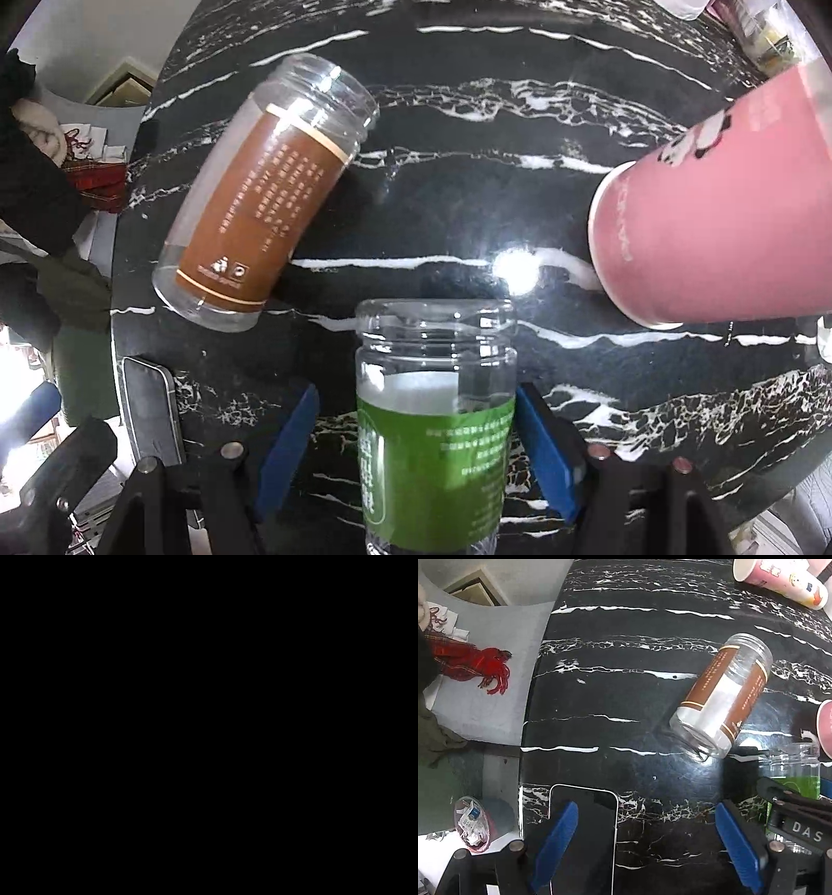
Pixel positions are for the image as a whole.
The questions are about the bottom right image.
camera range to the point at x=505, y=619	621 mm.
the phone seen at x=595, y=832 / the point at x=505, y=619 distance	762 mm.
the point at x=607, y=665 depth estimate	238 mm.
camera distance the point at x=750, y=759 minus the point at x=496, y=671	-366 mm.
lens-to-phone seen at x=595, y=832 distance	197 mm.
